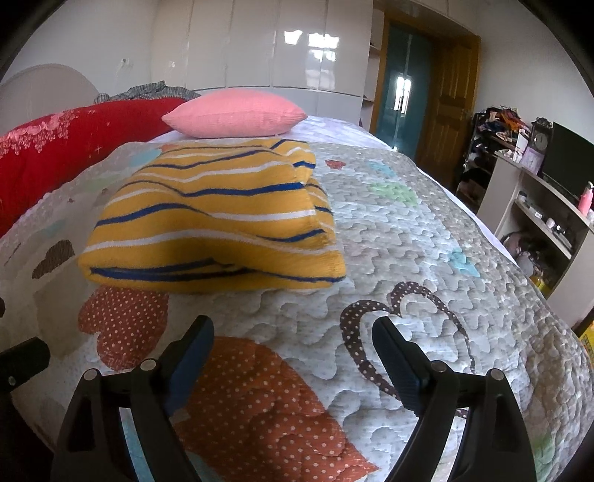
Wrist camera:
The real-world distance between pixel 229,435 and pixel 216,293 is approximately 10 cm.
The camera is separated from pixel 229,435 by 8 cm.
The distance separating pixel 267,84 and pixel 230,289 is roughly 221 cm.
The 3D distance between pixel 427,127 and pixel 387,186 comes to 308 cm.
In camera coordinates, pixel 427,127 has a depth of 236 cm.
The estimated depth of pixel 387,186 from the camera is 36 cm.
